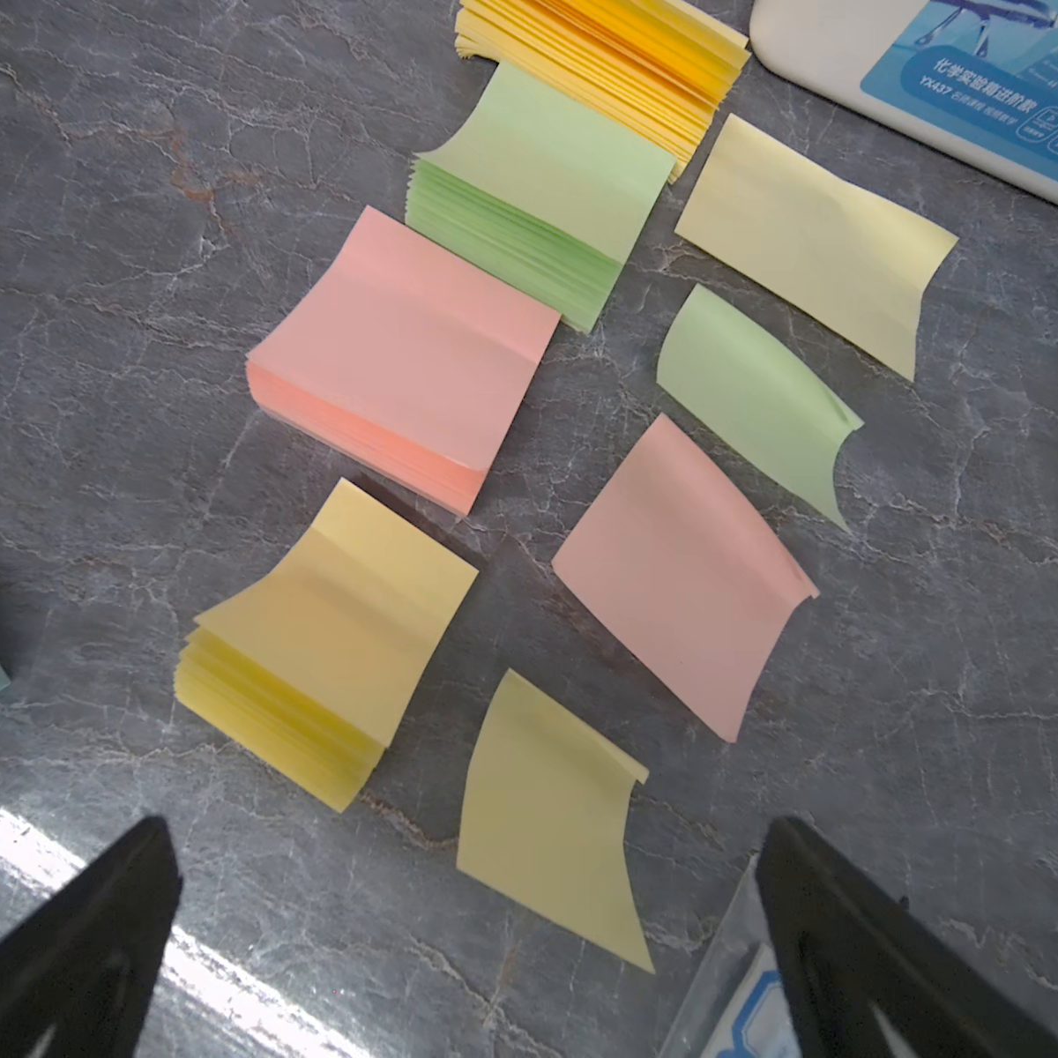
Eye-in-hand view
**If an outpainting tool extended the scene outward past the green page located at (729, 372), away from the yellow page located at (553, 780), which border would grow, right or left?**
right

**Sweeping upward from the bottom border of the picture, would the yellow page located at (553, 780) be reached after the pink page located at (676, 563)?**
no

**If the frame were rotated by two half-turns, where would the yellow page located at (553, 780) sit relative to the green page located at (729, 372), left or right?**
left

